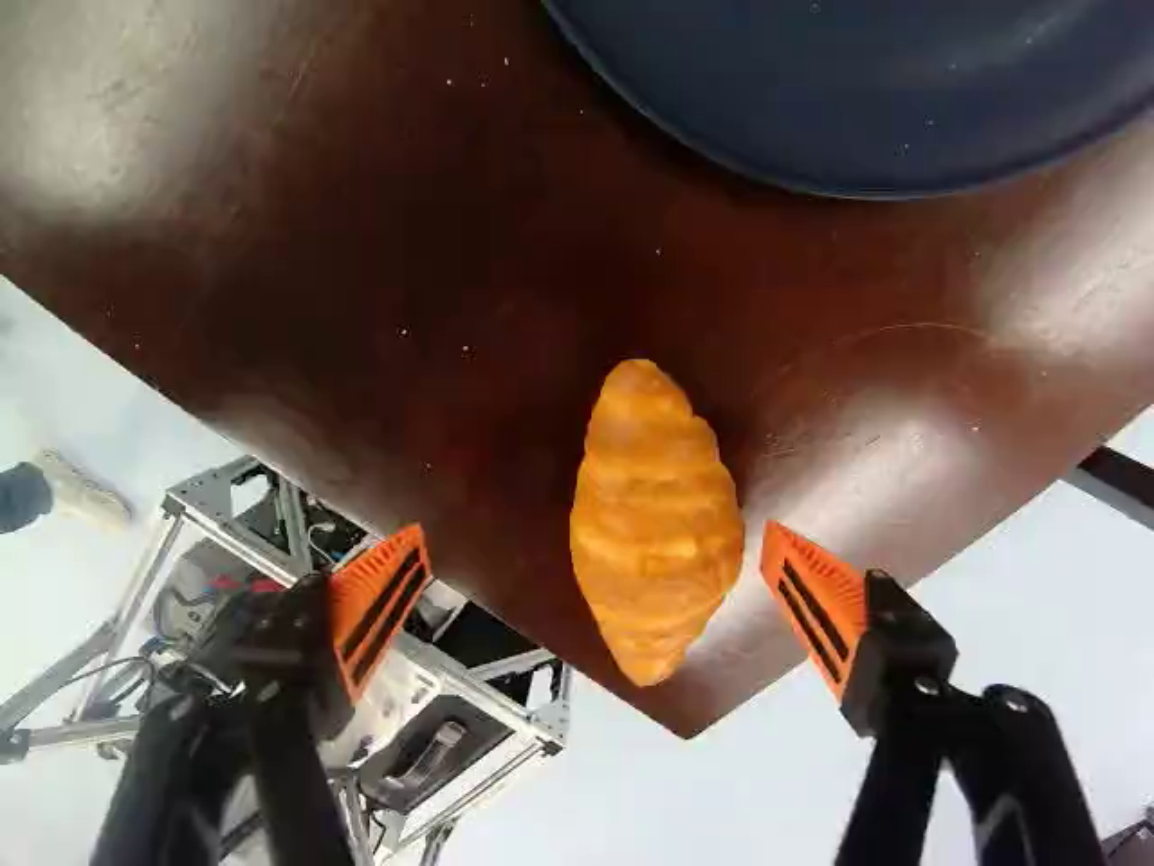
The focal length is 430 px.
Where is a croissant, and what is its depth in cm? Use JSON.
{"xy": [655, 522], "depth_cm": 14.8}
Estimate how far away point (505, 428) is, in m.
0.182
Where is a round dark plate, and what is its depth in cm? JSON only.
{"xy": [835, 98], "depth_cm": 13.0}
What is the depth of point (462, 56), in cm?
13.6
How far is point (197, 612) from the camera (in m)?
0.586
